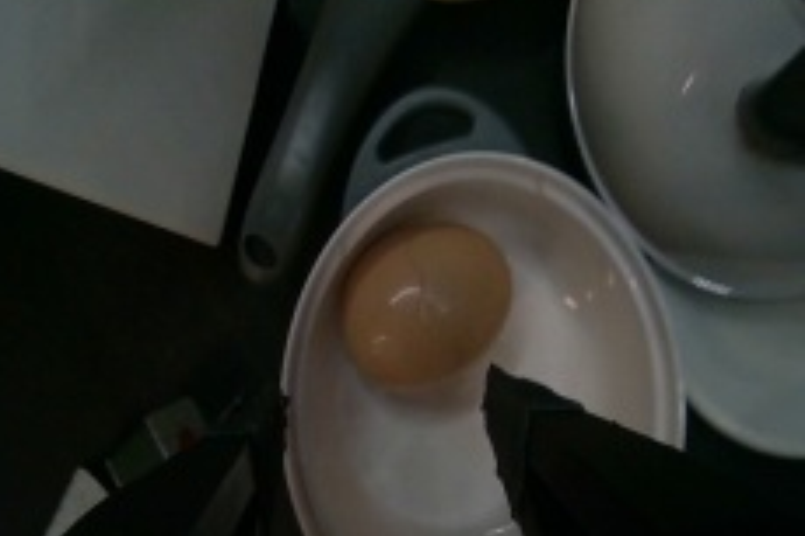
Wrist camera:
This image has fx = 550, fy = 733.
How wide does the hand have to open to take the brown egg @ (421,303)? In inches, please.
2.2 in.
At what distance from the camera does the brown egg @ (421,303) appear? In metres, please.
0.180 m.
